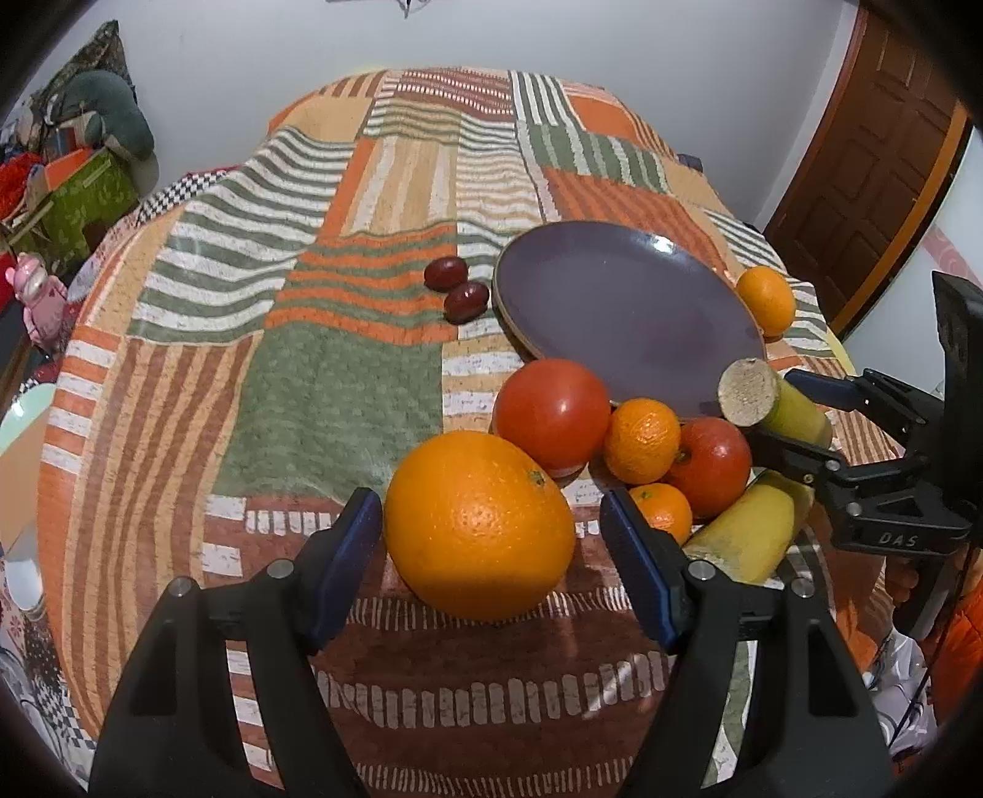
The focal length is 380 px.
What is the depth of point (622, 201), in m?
0.352
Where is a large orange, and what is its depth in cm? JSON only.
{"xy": [479, 527], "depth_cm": 9.6}
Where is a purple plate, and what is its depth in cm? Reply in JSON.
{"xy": [619, 300], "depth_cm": 24.6}
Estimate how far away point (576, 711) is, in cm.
9.0
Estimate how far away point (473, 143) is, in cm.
38.2
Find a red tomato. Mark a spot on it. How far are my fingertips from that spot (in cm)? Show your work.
Where the fingertips would meet: at (492, 494), depth ≈ 13.1 cm
Red tomato: at (551, 408), depth ≈ 13.8 cm
Ahead = object depth − fingertip depth = 13.8 − 13.1 = 0.7 cm
Right of the fingertips ≈ 2.2 cm
Down from the fingertips ≈ -3.0 cm
Total distance = √(ahead² + right² + down²) = √(0.7² + 2.2² + (-3.0)²) = 3.8 cm
